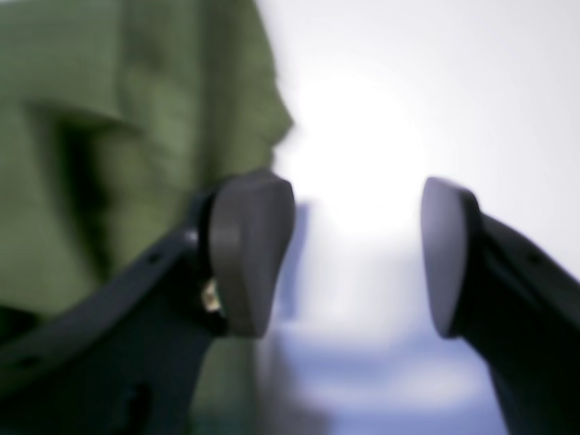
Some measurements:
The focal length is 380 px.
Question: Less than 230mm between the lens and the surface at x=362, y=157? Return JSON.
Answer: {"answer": true}

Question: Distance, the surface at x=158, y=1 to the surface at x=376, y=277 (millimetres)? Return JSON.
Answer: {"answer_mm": 131}

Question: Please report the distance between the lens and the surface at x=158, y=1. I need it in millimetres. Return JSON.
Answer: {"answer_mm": 150}

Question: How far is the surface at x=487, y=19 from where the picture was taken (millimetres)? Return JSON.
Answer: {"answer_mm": 131}

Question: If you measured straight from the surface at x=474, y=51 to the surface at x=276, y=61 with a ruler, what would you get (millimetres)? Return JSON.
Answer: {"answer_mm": 74}

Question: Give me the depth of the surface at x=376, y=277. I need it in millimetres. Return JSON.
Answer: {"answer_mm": 141}

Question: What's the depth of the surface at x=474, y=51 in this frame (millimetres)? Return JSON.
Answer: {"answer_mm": 132}

